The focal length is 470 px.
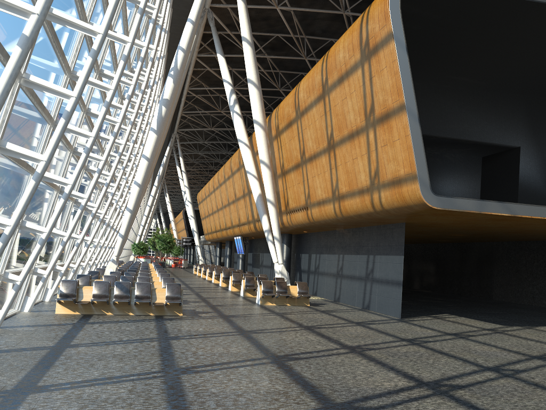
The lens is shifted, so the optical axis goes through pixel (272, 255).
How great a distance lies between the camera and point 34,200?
418 inches

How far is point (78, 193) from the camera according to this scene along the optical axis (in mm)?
12543

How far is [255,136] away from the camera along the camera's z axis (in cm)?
2336

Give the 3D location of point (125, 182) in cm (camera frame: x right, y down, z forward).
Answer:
(-646, -319, 2052)

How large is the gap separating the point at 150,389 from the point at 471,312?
15.1 metres

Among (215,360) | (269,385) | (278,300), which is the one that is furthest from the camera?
(278,300)

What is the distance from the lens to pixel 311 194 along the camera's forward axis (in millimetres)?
17451

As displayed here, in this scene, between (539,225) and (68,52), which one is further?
(539,225)

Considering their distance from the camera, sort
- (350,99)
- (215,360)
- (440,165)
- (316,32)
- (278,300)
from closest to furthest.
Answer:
(215,360) → (350,99) → (278,300) → (440,165) → (316,32)

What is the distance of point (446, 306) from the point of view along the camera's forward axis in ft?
65.6

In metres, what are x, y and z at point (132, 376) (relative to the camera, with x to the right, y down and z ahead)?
(-1.94, 1.66, 6.50)

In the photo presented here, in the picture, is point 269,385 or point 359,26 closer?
point 269,385

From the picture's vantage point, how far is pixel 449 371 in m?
7.73

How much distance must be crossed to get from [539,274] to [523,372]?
17148 mm

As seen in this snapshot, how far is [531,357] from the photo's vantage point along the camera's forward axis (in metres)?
9.29

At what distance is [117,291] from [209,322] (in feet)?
9.02

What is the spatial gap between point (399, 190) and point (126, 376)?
314 inches

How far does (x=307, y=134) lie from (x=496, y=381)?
1149 centimetres

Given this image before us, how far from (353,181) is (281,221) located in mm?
8144

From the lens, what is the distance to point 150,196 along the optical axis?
2001 inches

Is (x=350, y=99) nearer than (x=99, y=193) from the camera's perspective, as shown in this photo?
Yes

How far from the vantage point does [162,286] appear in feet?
52.0

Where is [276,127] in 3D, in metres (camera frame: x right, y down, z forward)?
(0.17, -5.36, 19.67)
